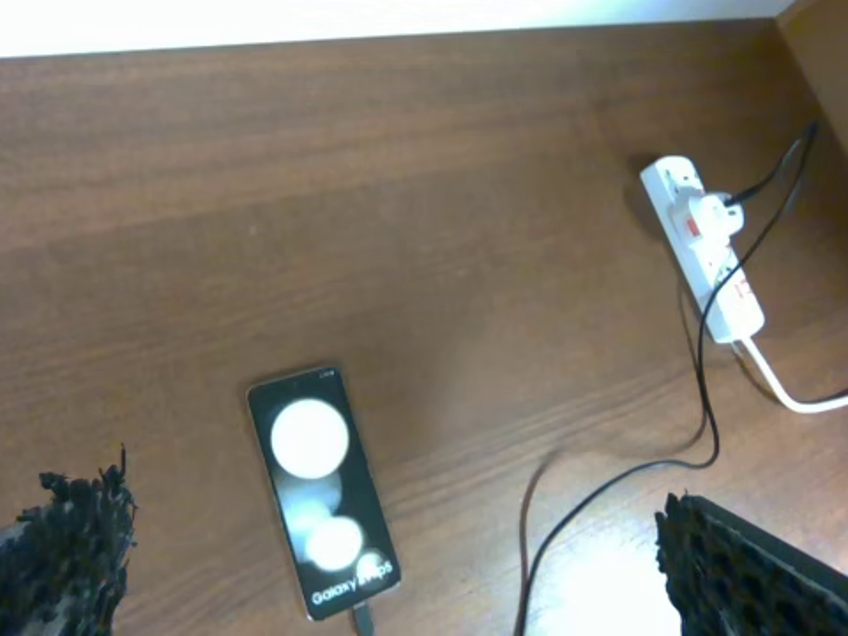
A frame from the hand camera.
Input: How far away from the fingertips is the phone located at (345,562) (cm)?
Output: 33.4 cm.
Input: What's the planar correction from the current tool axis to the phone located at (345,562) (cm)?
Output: 4.3 cm to the left / 25.5 cm down.
